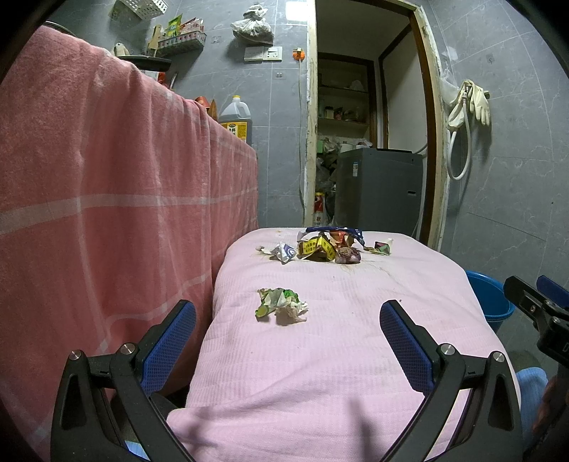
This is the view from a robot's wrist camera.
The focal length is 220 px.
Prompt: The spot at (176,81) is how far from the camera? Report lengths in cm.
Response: About 74.2 centimeters

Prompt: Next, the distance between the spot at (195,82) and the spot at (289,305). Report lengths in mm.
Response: About 1048 millimeters

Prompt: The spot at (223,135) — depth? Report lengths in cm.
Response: About 35.8 centimeters

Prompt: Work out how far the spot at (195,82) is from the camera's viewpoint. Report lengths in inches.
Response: About 29.6 inches

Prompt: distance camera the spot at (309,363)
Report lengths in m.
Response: About 0.162 meters

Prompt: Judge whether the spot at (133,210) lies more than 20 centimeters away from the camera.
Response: No

